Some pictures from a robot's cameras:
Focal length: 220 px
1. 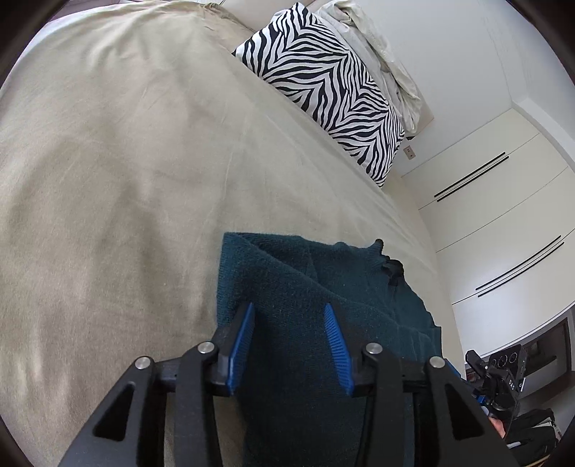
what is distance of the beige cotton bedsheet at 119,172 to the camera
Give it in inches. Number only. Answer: 3.8
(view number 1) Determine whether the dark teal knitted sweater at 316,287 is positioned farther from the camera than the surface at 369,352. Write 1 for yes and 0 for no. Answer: 1
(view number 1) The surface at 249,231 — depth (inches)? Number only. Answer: 6.1
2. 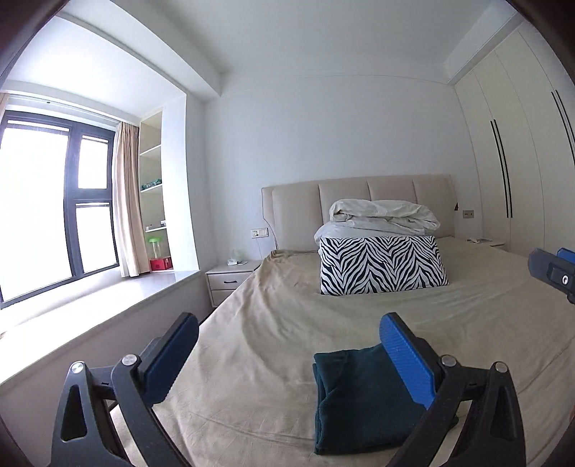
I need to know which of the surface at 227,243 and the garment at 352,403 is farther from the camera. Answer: surface at 227,243
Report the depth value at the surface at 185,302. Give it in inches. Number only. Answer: 61.9
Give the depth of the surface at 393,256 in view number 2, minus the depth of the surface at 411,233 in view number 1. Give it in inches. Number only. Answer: 10.4
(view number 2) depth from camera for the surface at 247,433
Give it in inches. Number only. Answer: 10.3
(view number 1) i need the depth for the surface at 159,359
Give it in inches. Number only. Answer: 3.1
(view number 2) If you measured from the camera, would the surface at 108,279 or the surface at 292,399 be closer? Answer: surface at 292,399
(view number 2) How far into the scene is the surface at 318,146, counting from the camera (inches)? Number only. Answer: 74.9
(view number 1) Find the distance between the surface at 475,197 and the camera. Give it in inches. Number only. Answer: 54.5
